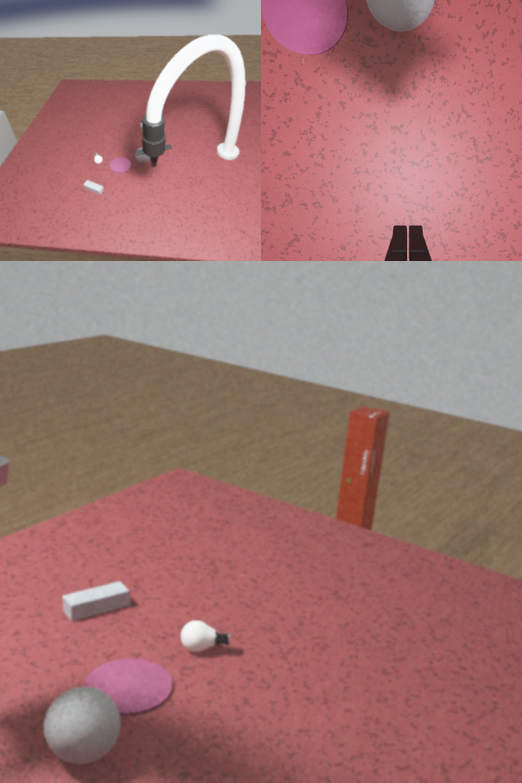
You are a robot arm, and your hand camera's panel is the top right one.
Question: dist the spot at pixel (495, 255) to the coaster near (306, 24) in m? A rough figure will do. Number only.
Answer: 0.38

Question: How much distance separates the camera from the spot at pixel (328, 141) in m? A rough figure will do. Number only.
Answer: 0.25

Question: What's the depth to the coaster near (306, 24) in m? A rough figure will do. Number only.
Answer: 0.23

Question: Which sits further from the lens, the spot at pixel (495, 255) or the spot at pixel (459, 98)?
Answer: spot at pixel (495, 255)

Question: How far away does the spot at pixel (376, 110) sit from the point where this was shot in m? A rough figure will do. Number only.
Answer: 0.24

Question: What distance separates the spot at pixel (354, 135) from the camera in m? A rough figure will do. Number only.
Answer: 0.25

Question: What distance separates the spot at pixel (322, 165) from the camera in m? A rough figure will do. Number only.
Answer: 0.26

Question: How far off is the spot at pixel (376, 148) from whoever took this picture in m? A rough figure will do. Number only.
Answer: 0.25

